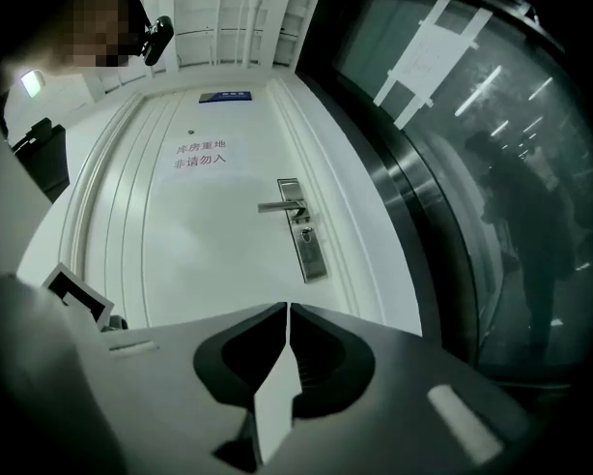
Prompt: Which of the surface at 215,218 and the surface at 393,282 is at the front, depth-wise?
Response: The surface at 215,218

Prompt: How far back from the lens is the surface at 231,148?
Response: 0.460 m

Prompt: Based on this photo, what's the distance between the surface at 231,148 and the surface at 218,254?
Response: 0.392 m

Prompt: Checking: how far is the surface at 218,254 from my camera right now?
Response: 0.353 m

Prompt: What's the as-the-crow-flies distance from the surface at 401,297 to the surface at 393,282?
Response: 0.064 m

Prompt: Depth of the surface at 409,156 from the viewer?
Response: 0.460 m

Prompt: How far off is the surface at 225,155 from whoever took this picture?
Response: 0.445 m

